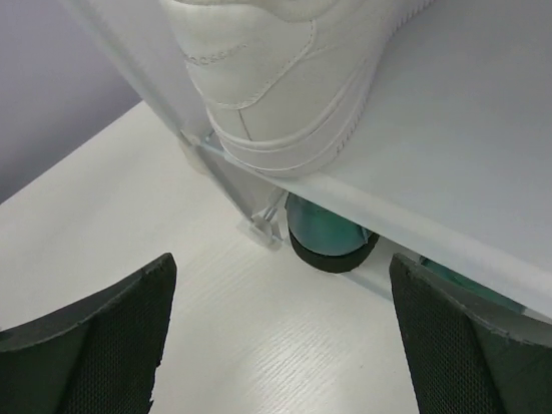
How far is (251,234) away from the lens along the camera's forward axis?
1.256 ft

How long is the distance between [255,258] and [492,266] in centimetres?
23.2

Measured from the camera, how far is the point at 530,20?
22.1cm

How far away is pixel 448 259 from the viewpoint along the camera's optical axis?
0.588 ft

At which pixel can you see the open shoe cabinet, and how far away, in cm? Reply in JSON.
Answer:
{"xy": [508, 117], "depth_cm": 19.7}

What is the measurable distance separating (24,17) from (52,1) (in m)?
0.03

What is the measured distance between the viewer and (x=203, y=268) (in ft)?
1.25

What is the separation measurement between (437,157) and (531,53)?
0.279 ft

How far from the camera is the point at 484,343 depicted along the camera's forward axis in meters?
0.08

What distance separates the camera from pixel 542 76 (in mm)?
203

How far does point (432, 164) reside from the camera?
0.20m

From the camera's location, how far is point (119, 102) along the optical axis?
21.24 inches

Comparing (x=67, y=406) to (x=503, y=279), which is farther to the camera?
(x=503, y=279)

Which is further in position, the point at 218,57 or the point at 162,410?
the point at 162,410

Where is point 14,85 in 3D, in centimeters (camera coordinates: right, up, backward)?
(-30.3, 14.0, -45.7)

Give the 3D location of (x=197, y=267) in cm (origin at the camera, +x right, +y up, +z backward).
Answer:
(-7.6, -5.8, -38.2)

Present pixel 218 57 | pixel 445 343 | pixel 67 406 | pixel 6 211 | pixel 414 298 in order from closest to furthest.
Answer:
pixel 67 406, pixel 445 343, pixel 414 298, pixel 218 57, pixel 6 211

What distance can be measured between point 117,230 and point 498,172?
0.37 metres
